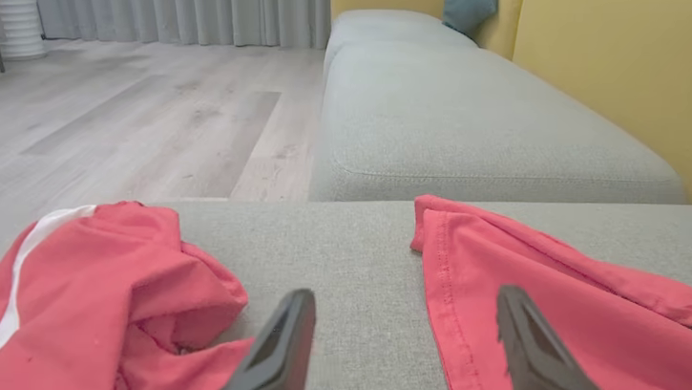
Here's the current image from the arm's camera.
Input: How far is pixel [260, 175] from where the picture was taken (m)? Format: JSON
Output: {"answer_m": 1.49}
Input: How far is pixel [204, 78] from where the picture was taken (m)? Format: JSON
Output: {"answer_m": 2.68}
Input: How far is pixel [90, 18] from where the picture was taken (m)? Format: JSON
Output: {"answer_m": 3.72}
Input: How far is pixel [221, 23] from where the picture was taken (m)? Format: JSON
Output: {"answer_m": 3.72}
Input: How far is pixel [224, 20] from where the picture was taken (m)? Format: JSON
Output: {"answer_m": 3.71}
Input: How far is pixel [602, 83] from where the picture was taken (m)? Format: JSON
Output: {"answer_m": 0.98}
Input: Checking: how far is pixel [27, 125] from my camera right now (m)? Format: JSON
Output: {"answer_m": 1.91}
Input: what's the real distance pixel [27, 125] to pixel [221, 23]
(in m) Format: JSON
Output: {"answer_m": 2.08}
